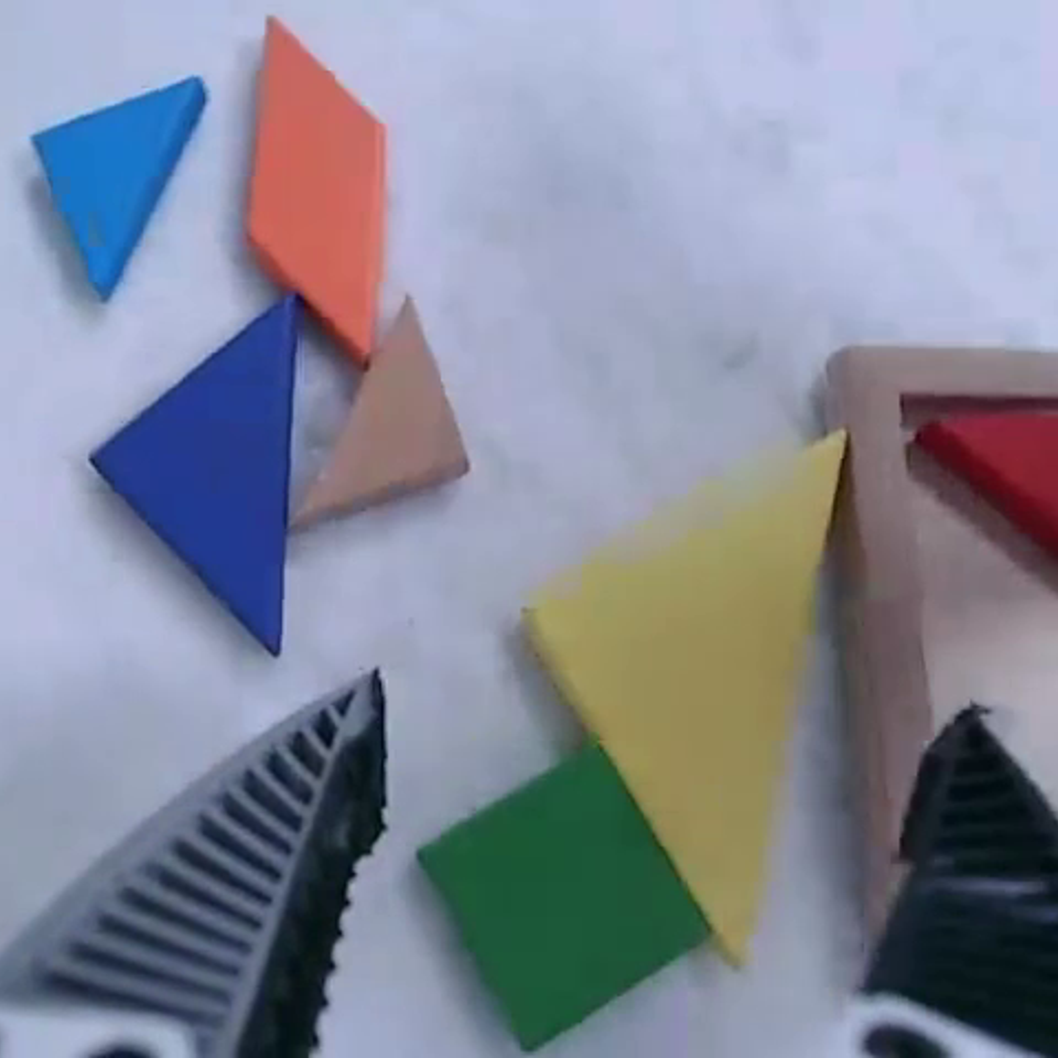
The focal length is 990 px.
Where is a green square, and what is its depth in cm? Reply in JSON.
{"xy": [565, 893], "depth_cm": 16.4}
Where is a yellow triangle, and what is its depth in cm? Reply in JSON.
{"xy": [706, 640], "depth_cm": 17.7}
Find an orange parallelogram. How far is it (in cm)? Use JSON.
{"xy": [320, 188], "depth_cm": 18.5}
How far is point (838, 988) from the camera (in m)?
0.169
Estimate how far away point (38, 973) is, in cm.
8.1
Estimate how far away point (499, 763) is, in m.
0.172
